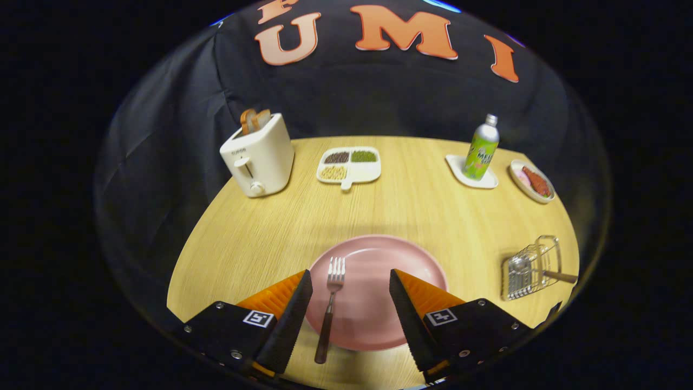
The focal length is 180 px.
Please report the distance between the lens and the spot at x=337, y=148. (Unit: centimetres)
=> 54.5
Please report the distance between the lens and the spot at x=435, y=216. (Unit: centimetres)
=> 32.7
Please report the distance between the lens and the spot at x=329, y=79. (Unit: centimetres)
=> 50.0
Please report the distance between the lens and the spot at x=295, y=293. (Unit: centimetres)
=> 10.6
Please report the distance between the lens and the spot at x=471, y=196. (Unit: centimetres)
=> 35.2
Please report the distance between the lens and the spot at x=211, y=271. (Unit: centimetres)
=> 26.3
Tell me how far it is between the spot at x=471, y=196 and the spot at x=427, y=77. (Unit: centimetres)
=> 49.1
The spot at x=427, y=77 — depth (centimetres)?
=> 42.1
